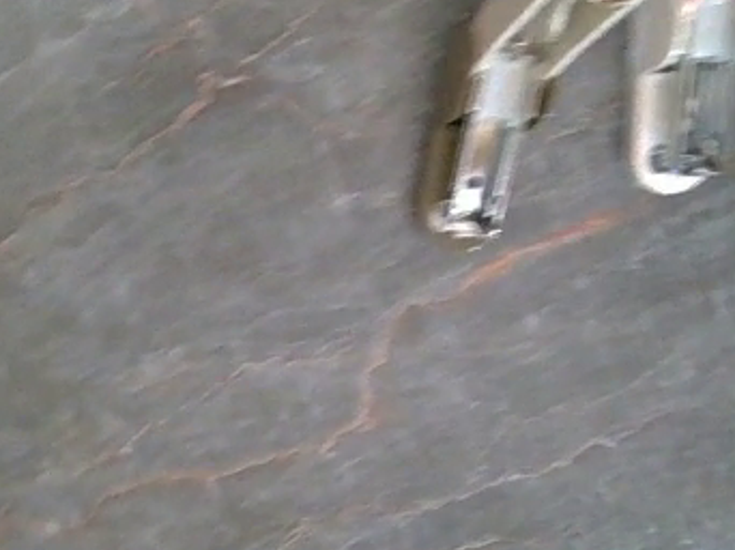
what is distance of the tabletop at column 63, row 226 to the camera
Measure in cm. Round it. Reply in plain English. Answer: Depth: 25 centimetres.
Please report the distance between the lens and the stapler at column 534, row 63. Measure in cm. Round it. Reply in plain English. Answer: 24 centimetres or so.
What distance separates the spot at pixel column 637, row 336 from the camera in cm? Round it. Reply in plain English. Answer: I'd say 30 centimetres.
